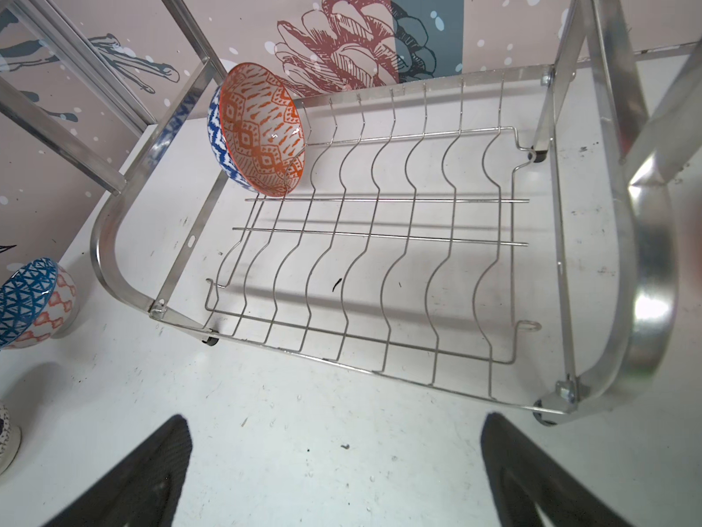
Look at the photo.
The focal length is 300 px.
dist point x=245, y=270 to the orange-white patterned bowl seen at x=263, y=132?
[A] 0.11 m
[B] 0.15 m
B

Is the camera closer to the orange-white patterned bowl seen at x=263, y=132 than to point x=687, y=456?
[A] Yes
[B] No
B

What's the distance to point x=407, y=440 from the camera position?
[A] 0.08 m
[B] 0.23 m
[C] 0.14 m
B

Relative to the camera, is point x=671, y=397 farther off than point x=245, y=270?
[A] No
[B] Yes
A

